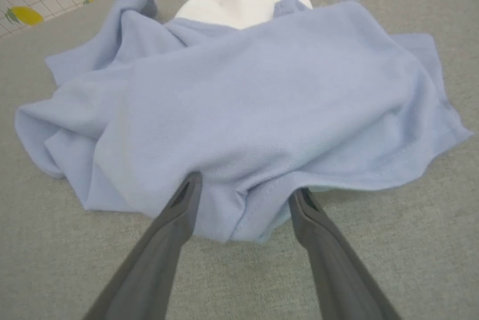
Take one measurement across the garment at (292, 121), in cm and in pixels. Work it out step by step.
Actual span: about 34.2 cm
Edges: (14, 121), (461, 121)
Apparent span = 461 - 14 = 447 px
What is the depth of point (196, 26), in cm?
18.9
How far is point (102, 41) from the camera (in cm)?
21.2
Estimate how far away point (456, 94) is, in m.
0.155
